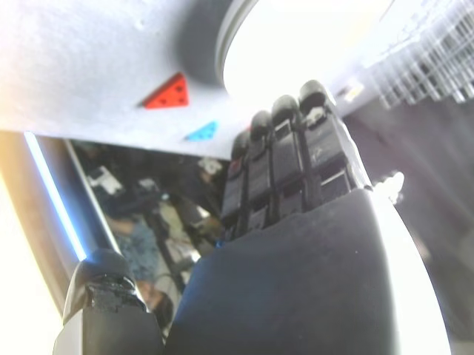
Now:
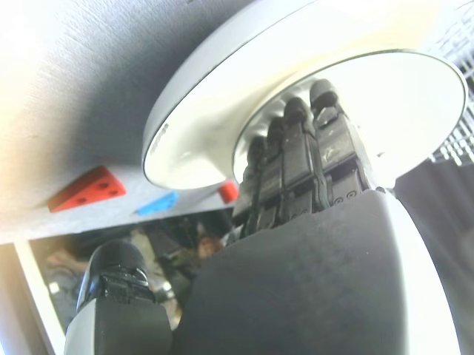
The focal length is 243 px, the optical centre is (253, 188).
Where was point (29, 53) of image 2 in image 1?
out of view
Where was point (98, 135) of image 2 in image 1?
[185, 40]
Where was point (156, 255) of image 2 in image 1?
[184, 224]
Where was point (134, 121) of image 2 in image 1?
[207, 30]
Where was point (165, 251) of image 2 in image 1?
[191, 221]
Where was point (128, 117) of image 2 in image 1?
[204, 26]
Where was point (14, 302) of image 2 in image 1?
[88, 224]
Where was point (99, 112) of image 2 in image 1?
[191, 19]
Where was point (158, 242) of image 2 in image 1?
[185, 213]
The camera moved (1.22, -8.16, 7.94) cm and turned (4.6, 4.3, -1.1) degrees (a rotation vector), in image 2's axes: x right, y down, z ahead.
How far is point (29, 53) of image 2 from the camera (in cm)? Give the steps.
Match in image 1: out of view, so can't triangulate
Estimated depth ≈ 7.3 cm
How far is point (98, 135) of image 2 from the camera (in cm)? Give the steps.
Match in image 1: (185, 40)
Lens distortion: small
With the camera's turn undone = (185, 40) rotated by (-4.6, -4.3, 1.1) degrees = (171, 61)
Disparity in y = 61 - 135 = -74 px
Pixels from centre = 61 - 188 = -127 px
Depth = (focal length * move down - pixels from centre * move ahead) / disparity = (243 * (-8.16) - (-127) * 7.94) / (-74) = (-1982.88 - (-1008.38)) / (-74) = -974.5 / (-74) = 13.2 cm
